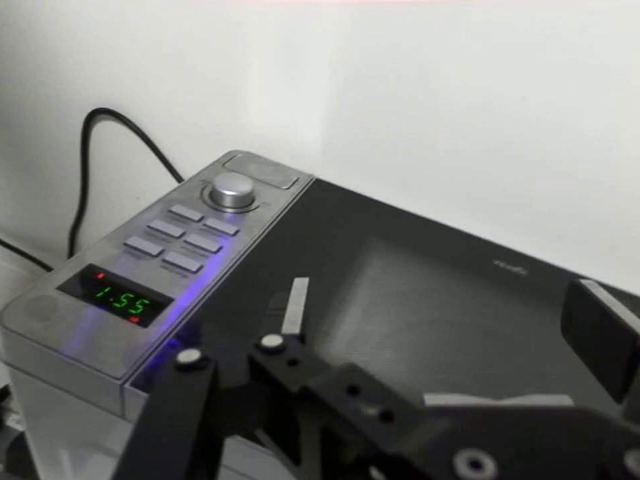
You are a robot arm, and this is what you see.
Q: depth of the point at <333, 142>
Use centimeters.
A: 39.9 cm
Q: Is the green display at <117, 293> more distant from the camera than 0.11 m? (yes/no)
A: yes
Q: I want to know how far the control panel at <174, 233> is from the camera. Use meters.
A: 0.304 m
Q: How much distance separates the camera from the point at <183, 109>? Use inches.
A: 17.1 in
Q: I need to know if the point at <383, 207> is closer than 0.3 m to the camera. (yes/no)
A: no
